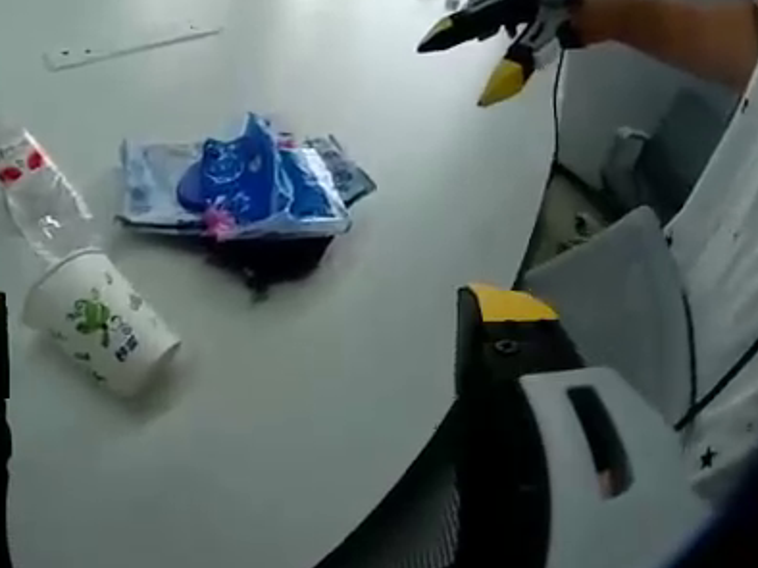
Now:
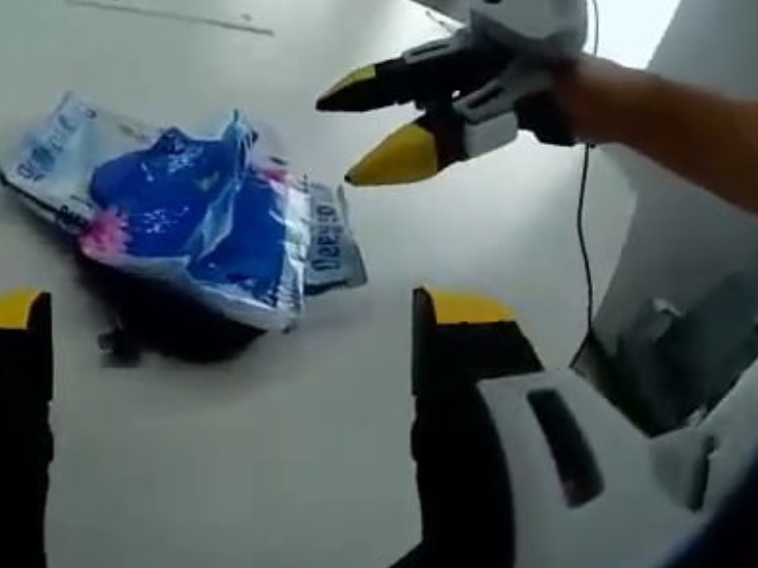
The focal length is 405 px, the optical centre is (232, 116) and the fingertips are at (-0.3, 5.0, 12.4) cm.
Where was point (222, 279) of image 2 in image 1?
[304, 215]
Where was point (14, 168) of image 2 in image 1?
[128, 211]
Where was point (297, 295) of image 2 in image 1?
[342, 209]
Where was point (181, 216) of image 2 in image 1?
[256, 191]
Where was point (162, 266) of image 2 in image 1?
[274, 219]
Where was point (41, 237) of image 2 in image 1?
[167, 248]
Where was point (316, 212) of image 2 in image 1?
[325, 157]
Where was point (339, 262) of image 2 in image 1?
[354, 182]
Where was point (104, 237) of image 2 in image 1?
[222, 225]
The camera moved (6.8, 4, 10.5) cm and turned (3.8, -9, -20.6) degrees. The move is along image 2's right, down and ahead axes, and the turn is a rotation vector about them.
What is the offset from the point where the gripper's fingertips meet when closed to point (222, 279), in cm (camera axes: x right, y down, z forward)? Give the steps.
Match in image 1: (304, 215)
Lens distortion: small
Without the rotation = (304, 215) rotated by (-3.8, 9, 20.6) degrees = (325, 279)
Parallax in x = 325 - 222 = 103 px
Pixels from centre = 325 - 232 = 93 px
Depth = (focal length * move right - pixels from centre * move ahead) / parallax = (405 * 6.8 - 93 * 10.5) / 103 = (2754 - 976.5) / 103 = 1777.5 / 103 = 17.3 cm
Right of the camera: about -0.4 cm
Down from the camera: about 7.3 cm
Offset = (right, down, depth) - fingertips = (-0.4, 7.3, 17.3) - (-0.3, 5.0, 12.4) = (-0.1, 2.3, 4.9) cm
If I closed now, would that point be between the fingertips? no
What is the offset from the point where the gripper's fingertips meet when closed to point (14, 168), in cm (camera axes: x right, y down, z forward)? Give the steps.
Match in image 1: (128, 211)
Lens distortion: too large to triangulate
Depth: about 21.0 cm
Right of the camera: about -12.7 cm
Down from the camera: about 3.0 cm
Offset = (right, down, depth) - fingertips = (-12.7, 3.0, 21.0) - (-0.3, 5.0, 12.4) = (-12.4, -2.0, 8.6) cm
If I closed now, would that point be between the fingertips? no
